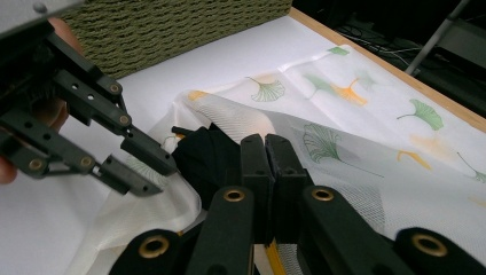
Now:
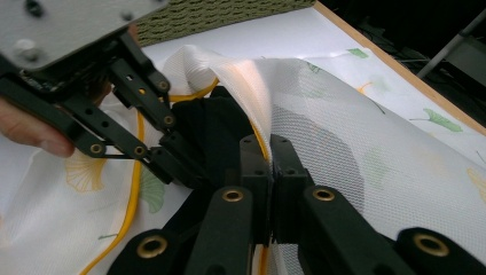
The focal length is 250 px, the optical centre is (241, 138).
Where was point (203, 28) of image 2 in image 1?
[177, 51]
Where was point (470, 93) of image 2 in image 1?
[469, 75]
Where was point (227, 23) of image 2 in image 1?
[202, 43]
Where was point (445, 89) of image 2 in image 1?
[442, 75]
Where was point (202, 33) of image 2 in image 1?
[177, 57]
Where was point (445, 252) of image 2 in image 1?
on the gripper
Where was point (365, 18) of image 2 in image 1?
[352, 15]
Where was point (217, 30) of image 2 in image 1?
[192, 52]
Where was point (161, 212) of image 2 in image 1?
hidden
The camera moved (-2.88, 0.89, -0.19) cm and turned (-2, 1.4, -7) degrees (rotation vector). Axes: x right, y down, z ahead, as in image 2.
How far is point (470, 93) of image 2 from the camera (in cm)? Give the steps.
Match in image 1: (469, 75)
Lens distortion: small
Without the rotation = (469, 75) rotated by (2, -1.4, 7) degrees = (466, 95)
Disparity in x = 466 − 470 = -4 px, too small to triangulate
Depth by eye ≈ 165.6 cm
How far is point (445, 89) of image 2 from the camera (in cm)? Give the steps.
Match in image 1: (442, 75)
Lens distortion: small
Without the rotation = (442, 75) rotated by (2, -1.4, 7) degrees = (440, 91)
Disparity in x = 440 − 445 = -5 px, too small to triangulate
Depth by eye ≈ 164.1 cm
